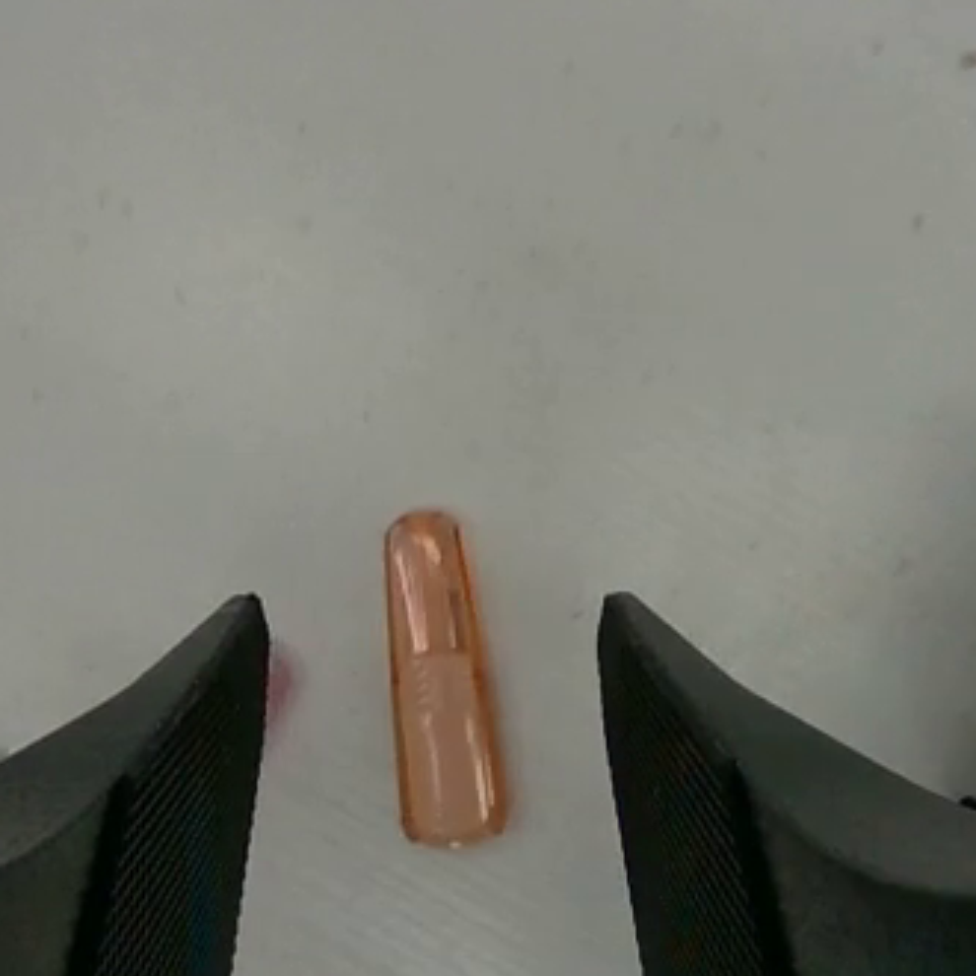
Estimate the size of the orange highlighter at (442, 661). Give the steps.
Actual size ≈ 8.2 cm
Endpoints: (431, 514), (456, 844)
Apparent size = √((456 − 431)² + (844 − 514)²) = 331 px
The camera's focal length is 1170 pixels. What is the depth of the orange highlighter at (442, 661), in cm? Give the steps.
Distance = focal length × actual size ÷ apparent size = 1170 × 8.2 ÷ 331 = 29.0 cm
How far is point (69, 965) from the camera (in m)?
0.070
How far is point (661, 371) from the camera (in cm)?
30.1
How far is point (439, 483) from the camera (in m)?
0.305
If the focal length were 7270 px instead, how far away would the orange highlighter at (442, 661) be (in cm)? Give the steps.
Distance = focal length × actual size ÷ apparent size = 7270 × 8.2 ÷ 331 = 180.1 cm
